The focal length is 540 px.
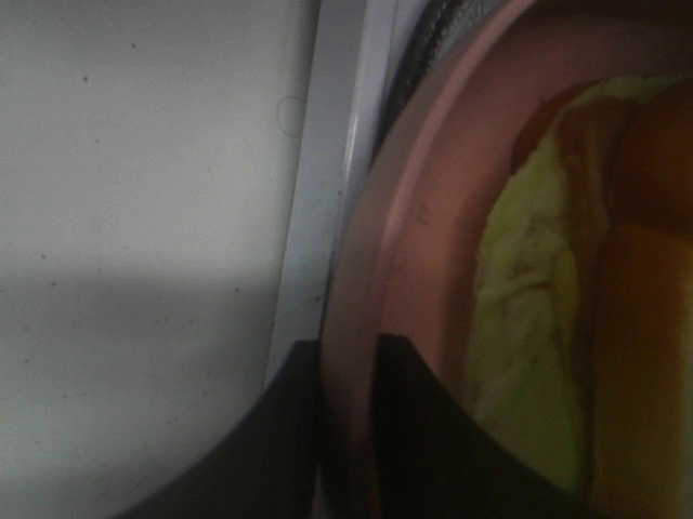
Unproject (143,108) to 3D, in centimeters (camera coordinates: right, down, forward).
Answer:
(-5.8, -3.8, 15.6)

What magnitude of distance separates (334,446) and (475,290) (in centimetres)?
5.2

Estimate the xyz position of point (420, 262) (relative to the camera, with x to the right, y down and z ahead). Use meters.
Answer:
(0.017, 0.005, 0.126)

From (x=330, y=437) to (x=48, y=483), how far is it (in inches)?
4.04

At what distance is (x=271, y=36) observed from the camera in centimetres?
17.0

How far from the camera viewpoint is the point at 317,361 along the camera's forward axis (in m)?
0.104

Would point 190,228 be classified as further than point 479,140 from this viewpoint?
Yes

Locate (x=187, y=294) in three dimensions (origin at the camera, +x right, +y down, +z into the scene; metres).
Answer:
(-0.049, 0.017, 0.167)

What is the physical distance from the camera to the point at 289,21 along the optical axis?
0.172m

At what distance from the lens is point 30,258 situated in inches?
5.72

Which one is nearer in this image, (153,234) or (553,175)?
(553,175)

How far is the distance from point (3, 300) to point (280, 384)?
0.304ft

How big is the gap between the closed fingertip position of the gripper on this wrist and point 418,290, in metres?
0.026

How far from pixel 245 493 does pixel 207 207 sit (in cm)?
11.5

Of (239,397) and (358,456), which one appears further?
(239,397)

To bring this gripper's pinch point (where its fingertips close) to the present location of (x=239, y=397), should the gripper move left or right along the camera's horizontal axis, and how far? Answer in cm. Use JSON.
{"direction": "left", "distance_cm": 3.5}

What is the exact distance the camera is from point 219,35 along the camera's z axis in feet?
0.534

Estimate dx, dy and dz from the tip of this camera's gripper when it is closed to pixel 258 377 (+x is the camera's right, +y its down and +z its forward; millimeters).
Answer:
(-29, 14, 59)

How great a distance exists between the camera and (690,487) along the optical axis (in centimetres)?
11.0

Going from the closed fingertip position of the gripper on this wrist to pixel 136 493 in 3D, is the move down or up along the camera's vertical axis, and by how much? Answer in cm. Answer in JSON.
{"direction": "down", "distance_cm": 4.5}

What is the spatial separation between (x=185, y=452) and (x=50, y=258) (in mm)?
72

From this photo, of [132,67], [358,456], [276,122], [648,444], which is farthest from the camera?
[276,122]

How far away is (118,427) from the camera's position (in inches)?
6.31

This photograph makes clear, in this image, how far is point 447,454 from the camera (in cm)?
7.4

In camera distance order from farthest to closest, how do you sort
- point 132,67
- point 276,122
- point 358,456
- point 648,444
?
point 276,122
point 132,67
point 648,444
point 358,456

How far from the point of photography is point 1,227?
14.1cm
